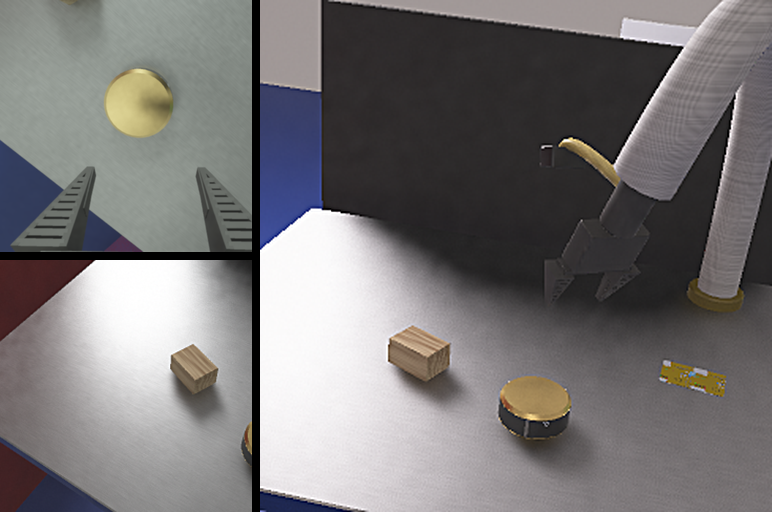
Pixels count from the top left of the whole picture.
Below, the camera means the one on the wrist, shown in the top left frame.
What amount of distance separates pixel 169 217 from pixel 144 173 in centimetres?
8.6

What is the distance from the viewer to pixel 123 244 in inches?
51.92

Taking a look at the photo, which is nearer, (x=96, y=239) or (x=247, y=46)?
(x=247, y=46)

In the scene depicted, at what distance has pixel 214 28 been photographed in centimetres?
25.4

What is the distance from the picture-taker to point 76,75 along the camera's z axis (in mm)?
303

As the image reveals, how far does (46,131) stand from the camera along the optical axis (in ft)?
1.108

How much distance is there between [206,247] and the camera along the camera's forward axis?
0.350m

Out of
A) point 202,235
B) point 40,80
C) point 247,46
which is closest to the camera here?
point 247,46

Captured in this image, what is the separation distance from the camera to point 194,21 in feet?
0.841

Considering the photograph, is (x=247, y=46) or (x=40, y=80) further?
(x=40, y=80)

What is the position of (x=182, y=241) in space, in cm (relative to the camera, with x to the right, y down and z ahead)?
(9.2, 18.8, 35.5)

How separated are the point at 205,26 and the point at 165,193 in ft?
0.770

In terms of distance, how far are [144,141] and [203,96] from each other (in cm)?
10.2

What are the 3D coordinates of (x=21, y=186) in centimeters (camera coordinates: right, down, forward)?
(-67.1, 38.6, 146.2)

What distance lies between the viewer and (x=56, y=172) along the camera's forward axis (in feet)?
1.171

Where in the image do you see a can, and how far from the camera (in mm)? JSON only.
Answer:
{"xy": [139, 102], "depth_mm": 263}

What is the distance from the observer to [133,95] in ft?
0.857

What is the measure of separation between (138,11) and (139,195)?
0.844 ft
